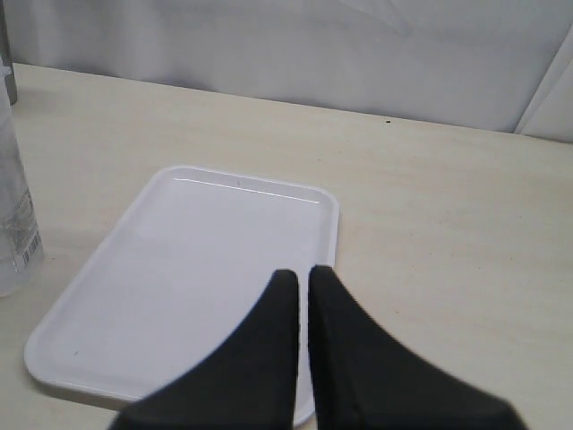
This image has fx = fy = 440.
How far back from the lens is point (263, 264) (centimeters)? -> 39.3 cm
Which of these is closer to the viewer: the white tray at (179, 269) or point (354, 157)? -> The white tray at (179, 269)
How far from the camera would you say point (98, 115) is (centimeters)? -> 60.1 cm
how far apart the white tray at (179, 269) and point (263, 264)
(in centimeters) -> 7.3 cm
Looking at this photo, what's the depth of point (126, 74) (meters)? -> 0.717 m
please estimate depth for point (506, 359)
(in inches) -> 13.3 in
